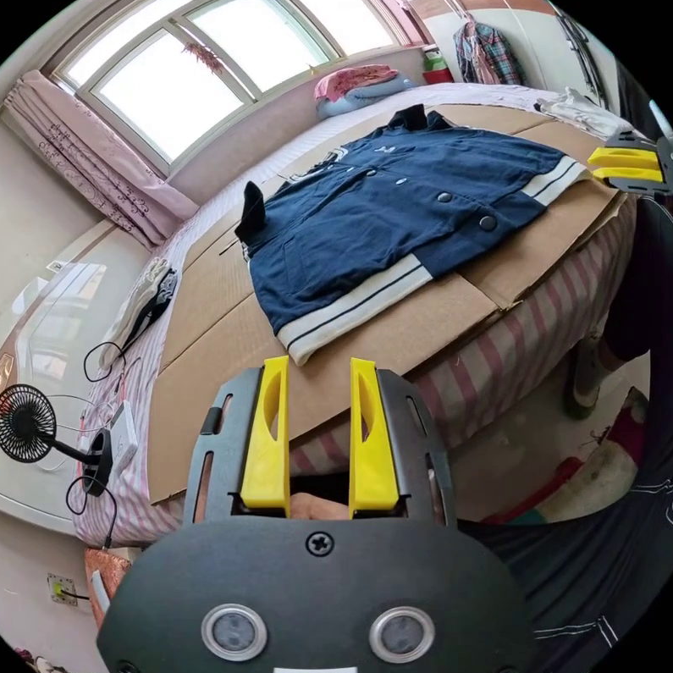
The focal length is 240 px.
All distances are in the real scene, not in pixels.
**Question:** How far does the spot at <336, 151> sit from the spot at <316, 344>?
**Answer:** 76 cm

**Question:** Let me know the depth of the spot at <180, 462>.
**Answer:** 26 cm

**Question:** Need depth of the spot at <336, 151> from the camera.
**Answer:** 67 cm

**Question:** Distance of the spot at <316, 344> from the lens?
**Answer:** 24 cm

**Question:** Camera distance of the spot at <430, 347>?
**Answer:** 19 cm

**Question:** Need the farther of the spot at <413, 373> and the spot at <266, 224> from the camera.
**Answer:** The spot at <266, 224>

